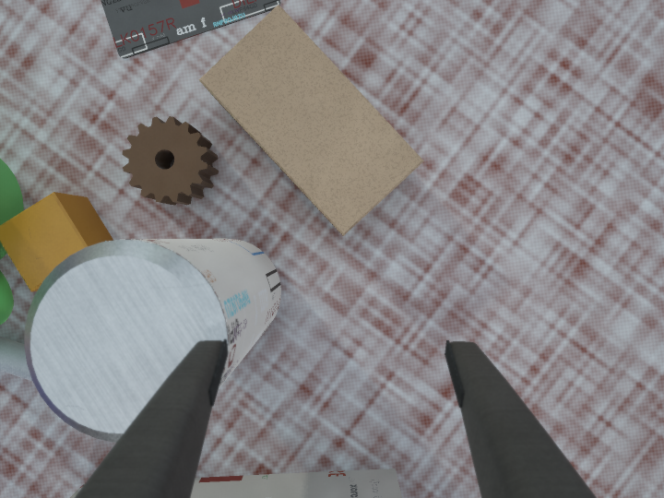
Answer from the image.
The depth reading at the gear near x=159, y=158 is 9.7 inches.
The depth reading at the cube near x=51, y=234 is 9.1 inches.
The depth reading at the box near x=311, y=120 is 8.9 inches.
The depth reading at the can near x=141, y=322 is 5.1 inches.
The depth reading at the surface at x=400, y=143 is 8.9 inches.
